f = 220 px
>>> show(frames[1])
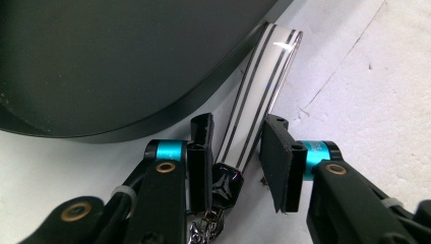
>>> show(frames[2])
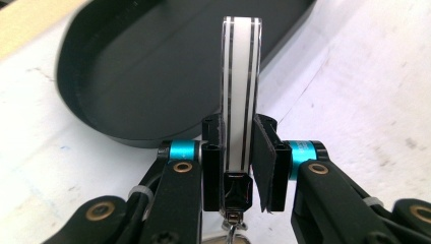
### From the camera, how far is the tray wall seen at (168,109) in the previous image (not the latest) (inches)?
3.5 inches.

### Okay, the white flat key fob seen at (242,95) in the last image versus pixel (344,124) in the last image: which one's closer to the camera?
The white flat key fob seen at (242,95) in the last image.

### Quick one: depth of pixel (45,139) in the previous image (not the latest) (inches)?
4.3 inches.

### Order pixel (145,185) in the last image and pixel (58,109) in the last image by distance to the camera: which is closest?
Pixel (145,185) in the last image.

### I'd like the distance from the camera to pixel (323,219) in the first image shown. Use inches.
2.7 inches.

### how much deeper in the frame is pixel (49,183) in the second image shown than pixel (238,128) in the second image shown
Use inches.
3.0 inches.

